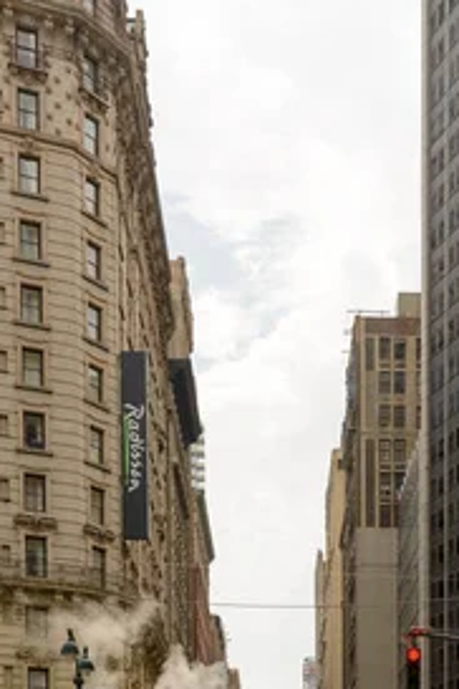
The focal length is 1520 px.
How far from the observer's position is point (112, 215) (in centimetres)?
7055

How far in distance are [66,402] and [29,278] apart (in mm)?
5539

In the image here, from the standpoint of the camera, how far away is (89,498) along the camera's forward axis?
66.3m

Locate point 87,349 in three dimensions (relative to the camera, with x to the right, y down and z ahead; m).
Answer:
(-6.28, 0.23, 67.51)

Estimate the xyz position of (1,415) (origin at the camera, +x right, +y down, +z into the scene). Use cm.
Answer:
(-948, 295, 6370)

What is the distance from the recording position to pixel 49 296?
2596 inches

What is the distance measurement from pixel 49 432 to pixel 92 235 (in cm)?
961

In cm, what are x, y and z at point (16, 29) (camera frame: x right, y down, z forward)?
(-920, -1363, 6662)

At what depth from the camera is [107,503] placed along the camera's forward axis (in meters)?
67.4

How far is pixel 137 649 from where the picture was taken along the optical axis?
244 feet

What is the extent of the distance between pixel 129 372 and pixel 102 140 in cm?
1075

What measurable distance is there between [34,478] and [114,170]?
15684 mm

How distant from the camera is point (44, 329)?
65.5m

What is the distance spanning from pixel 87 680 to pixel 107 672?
1.94 m

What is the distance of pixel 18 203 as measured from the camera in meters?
65.9

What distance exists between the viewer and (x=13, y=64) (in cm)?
6646

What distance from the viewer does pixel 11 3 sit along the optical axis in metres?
66.0

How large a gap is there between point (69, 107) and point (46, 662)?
24162 millimetres
